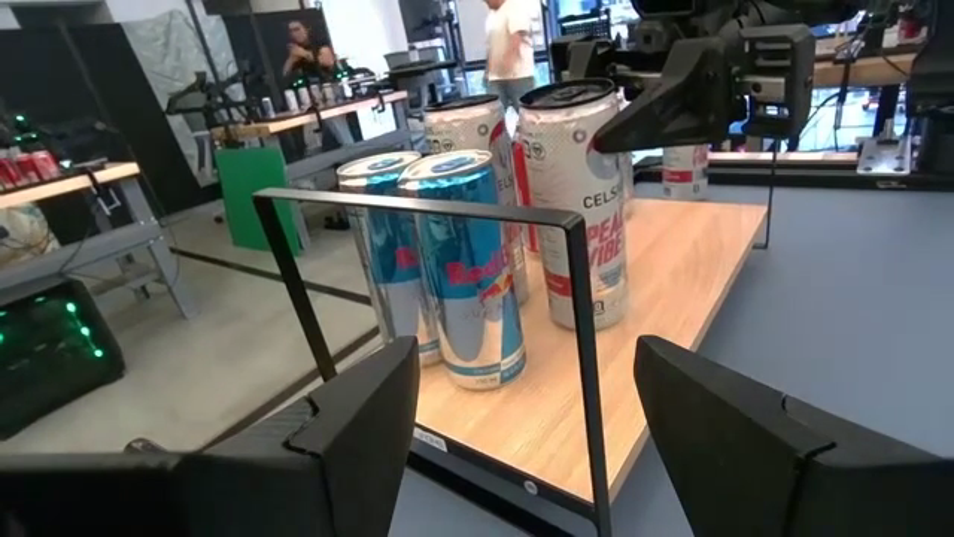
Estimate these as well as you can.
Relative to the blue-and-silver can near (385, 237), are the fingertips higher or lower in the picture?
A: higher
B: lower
B
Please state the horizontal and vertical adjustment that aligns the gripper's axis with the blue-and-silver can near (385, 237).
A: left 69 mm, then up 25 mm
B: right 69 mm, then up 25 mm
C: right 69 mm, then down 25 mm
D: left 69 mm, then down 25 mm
D
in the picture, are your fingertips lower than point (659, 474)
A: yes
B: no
B
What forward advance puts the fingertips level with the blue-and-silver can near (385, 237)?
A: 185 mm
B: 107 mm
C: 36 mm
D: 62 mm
A
